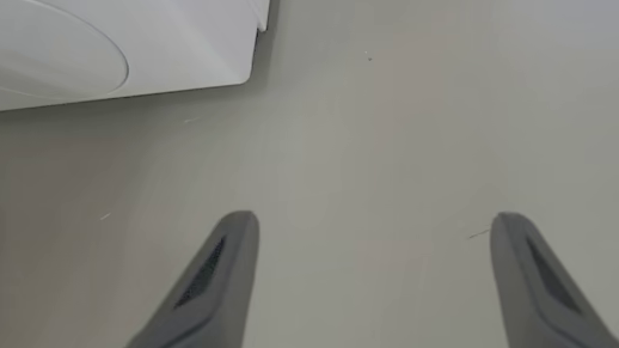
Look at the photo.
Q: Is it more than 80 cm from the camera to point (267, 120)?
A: No.
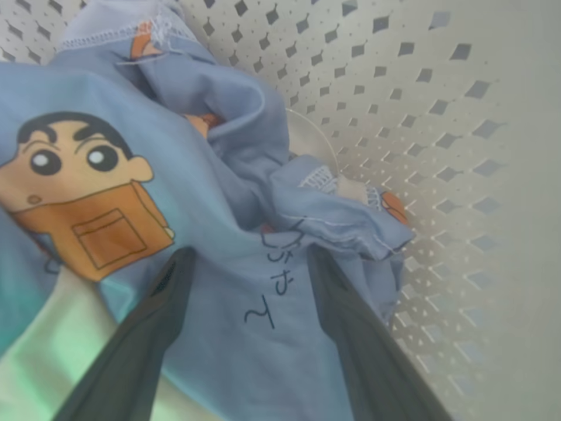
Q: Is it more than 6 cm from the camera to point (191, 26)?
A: Yes.
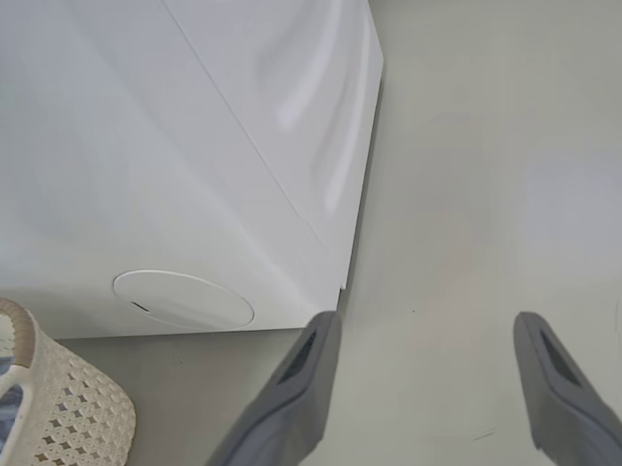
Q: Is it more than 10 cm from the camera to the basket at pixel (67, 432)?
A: Yes.
